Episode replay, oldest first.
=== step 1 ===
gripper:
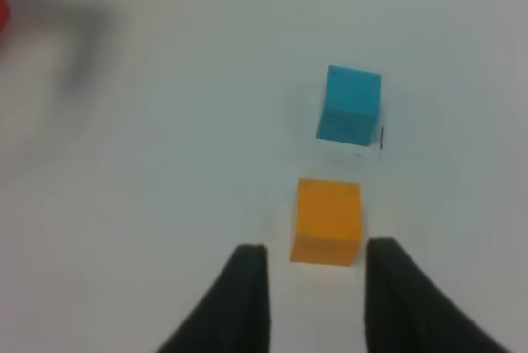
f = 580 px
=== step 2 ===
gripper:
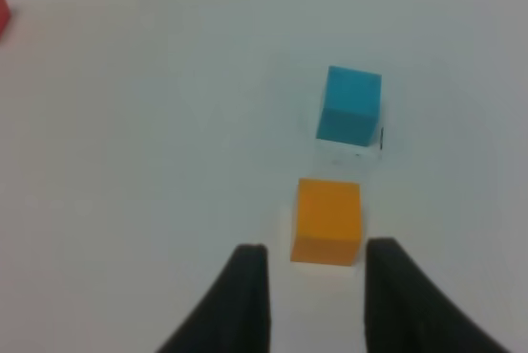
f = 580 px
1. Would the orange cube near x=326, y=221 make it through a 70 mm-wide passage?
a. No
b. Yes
b. Yes
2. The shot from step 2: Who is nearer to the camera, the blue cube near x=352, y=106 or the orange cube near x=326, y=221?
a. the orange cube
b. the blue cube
a. the orange cube
